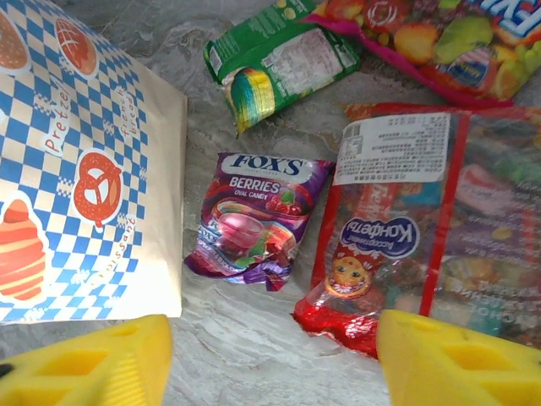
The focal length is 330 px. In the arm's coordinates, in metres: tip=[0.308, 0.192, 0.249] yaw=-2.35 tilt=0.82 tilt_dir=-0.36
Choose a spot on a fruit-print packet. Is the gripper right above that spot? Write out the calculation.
Fruit-print packet: pixel (439, 42)
Going straight down, the gripper lands at: (370, 309)
Gap right in the image ~ 0.082 m
Gap up in the image ~ 0.214 m
Image right, in the arm's axes = (cos(yaw), sin(yaw)) = (cos(-2.35), sin(-2.35)) = (-0.703, -0.711)
Image up, in the arm's axes = (-sin(yaw), cos(yaw)) = (0.711, -0.703)
Move = gap right * image right + gap up * image up = 0.082 * (-0.703, -0.711) + 0.214 * (0.711, -0.703) = (0.095, -0.209) m
New position = tip + move = (0.308, 0.192) + (0.095, -0.209) = (0.403, -0.017) m
Distance to move = sqrt(0.095**2 + (-0.209)**2) = 0.230 m
Lined up (within 0.02 m)? 0.230 >= 0.02, so no
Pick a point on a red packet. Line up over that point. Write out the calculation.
Red packet: pixel (397, 236)
Going straight down, the gripper lands at: (370, 309)
Gap right in the image ~ 0.027 m
Gap up in the image ~ 0.052 m
Image right, in the arm's axes = (cos(yaw), sin(yaw)) = (cos(-2.35), sin(-2.35)) = (-0.703, -0.711)
Image up, in the arm's axes = (-sin(yaw), cos(yaw)) = (0.711, -0.703)
Move = gap right * image right + gap up * image up = 0.027 * (-0.703, -0.711) + 0.052 * (0.711, -0.703) = (0.018, -0.056) m
New position = tip + move = (0.308, 0.192) + (0.018, -0.056) = (0.326, 0.136) m
Distance to move = sqrt(0.018**2 + (-0.056)**2) = 0.059 m
Already lined up (within 0.02 m)? 0.059 >= 0.02, so no
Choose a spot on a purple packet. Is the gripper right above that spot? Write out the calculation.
Purple packet: pixel (250, 223)
Going straight down, the gripper lands at: (370, 309)
Gap right in the image ~ -0.102 m
Gap up in the image ~ 0.078 m
Image right, in the arm's axes = (cos(yaw), sin(yaw)) = (cos(-2.35), sin(-2.35)) = (-0.703, -0.711)
Image up, in the arm's axes = (-sin(yaw), cos(yaw)) = (0.711, -0.703)
Move = gap right * image right + gap up * image up = -0.102 * (-0.703, -0.711) + 0.078 * (0.711, -0.703) = (0.127, 0.018) m
New position = tip + move = (0.308, 0.192) + (0.127, 0.018) = (0.435, 0.210) m
Distance to move = sqrt(0.127**2 + 0.018**2) = 0.128 m
Lined up (within 0.02 m)? 0.128 >= 0.02, so no
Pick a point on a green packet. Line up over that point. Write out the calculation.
Green packet: pixel (280, 63)
Going straight down, the gripper lands at: (370, 309)
Gap right in the image ~ -0.068 m
Gap up in the image ~ 0.249 m
Image right, in the arm's axes = (cos(yaw), sin(yaw)) = (cos(-2.35), sin(-2.35)) = (-0.703, -0.711)
Image up, in the arm's axes = (-sin(yaw), cos(yaw)) = (0.711, -0.703)
Move = gap right * image right + gap up * image up = -0.068 * (-0.703, -0.711) + 0.249 * (0.711, -0.703) = (0.225, -0.127) m
New position = tip + move = (0.308, 0.192) + (0.225, -0.127) = (0.533, 0.065) m
Distance to move = sqrt(0.225**2 + (-0.127)**2) = 0.258 m
Already lined up (within 0.02 m)? 0.258 >= 0.02, so no
